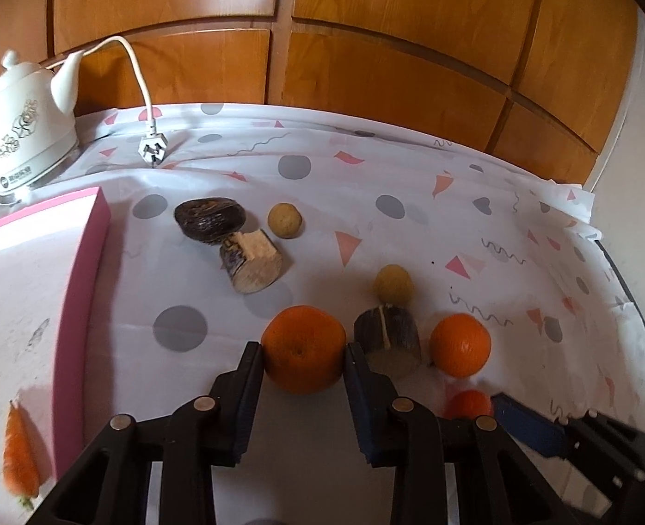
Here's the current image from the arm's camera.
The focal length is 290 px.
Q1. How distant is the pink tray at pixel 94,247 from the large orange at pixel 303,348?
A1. 15 cm

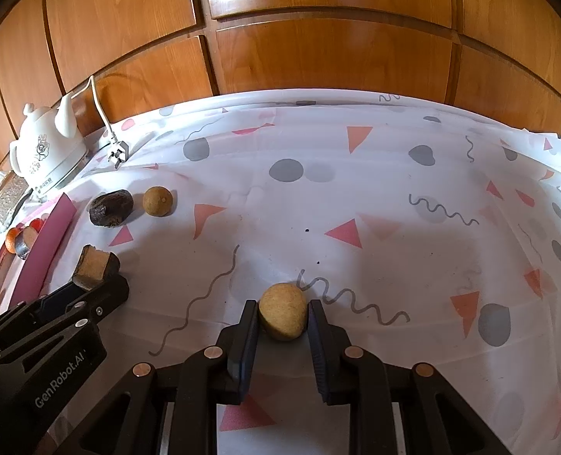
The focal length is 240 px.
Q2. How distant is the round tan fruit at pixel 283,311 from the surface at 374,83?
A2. 35 cm

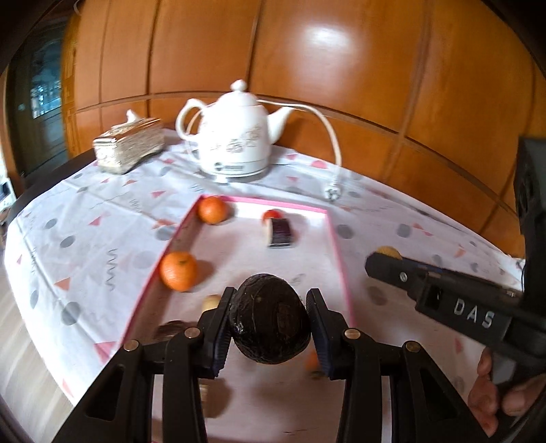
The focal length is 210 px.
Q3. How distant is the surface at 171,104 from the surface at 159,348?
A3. 68 cm

